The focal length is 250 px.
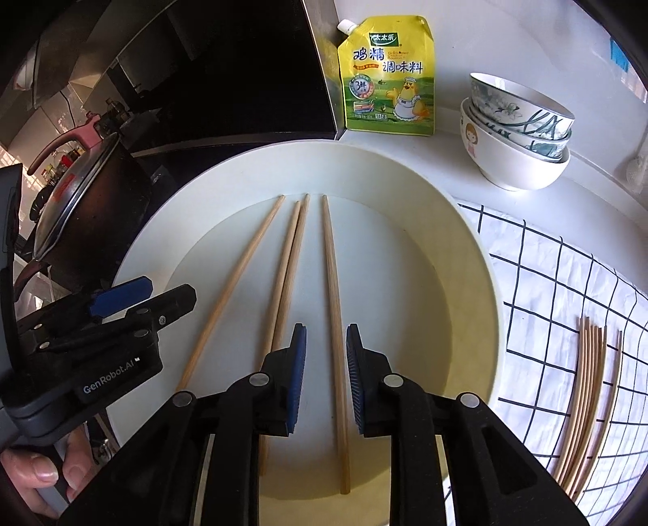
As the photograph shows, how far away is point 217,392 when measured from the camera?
0.164 meters

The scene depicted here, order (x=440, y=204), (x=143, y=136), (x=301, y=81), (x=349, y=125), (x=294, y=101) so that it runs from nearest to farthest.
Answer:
(x=440, y=204) < (x=301, y=81) < (x=294, y=101) < (x=349, y=125) < (x=143, y=136)

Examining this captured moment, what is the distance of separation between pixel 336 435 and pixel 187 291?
13.3cm

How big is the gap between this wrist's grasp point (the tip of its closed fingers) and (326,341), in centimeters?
3.9

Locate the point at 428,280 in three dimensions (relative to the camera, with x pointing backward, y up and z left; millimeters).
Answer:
(-171, -3, -76)

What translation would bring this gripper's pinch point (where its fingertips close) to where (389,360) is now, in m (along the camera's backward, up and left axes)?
(-0.024, -0.019, -0.041)

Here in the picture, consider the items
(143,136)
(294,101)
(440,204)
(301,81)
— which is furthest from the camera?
(143,136)

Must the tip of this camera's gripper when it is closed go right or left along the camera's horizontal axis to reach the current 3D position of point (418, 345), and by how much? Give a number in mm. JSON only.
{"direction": "right", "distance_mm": 61}

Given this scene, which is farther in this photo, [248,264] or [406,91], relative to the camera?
[406,91]

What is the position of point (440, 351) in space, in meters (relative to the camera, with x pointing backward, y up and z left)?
(-0.149, -0.050, -0.077)

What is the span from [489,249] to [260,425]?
21.9 cm

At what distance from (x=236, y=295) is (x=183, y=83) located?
1.262 ft

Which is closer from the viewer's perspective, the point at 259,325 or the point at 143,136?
the point at 259,325

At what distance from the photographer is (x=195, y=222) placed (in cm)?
22.5

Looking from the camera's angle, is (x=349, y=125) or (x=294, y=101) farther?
(x=349, y=125)

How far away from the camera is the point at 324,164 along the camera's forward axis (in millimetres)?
195

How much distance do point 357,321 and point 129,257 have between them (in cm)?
21.0

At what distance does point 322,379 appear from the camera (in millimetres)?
156

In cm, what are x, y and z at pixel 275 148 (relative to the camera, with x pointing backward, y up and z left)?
(-19.1, 10.9, 4.2)

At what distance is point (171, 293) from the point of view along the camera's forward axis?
0.432 feet

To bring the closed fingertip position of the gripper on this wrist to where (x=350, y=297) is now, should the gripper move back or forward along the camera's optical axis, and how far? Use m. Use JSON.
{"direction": "forward", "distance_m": 0.049}

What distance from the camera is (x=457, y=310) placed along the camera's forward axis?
145 millimetres

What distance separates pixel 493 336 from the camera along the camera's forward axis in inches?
3.87

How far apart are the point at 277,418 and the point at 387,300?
0.123 meters

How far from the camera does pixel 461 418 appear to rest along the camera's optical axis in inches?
2.31

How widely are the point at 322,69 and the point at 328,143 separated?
0.140 metres

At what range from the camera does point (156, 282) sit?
8.31 inches
